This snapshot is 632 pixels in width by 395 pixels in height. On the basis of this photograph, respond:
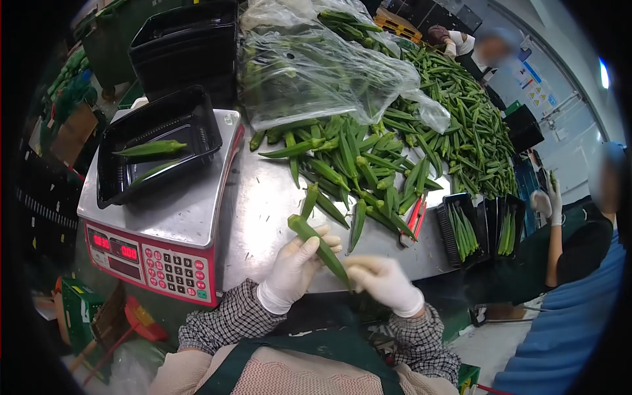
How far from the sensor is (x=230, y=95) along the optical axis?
0.347 metres

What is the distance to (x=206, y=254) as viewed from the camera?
0.755ft

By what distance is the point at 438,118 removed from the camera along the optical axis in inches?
19.26

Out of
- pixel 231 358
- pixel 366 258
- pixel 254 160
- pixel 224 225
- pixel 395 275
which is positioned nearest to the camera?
pixel 231 358

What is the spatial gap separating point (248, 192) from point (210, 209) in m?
0.133

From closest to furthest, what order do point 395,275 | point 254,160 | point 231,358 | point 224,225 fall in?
point 231,358 → point 395,275 → point 224,225 → point 254,160

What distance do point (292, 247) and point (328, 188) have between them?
14.3 cm

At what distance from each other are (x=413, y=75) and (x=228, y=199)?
550mm

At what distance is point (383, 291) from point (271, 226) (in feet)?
0.704

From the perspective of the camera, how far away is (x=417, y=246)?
16.57 inches

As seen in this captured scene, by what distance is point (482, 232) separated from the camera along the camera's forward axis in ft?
1.592

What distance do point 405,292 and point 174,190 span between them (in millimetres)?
357

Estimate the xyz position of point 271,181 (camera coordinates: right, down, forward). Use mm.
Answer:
(-99, -34, 375)

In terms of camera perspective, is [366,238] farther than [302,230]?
Yes

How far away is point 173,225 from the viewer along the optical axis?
203mm

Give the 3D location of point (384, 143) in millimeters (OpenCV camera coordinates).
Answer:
(154, -138, 476)

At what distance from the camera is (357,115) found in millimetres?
412

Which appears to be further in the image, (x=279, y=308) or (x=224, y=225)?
(x=224, y=225)

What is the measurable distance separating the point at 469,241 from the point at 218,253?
1.941ft

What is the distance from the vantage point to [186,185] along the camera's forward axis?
0.226m

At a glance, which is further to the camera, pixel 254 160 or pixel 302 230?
pixel 254 160

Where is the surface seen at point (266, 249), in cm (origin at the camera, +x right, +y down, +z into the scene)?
(-9.8, 8.7, 33.2)

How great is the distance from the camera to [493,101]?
784 mm
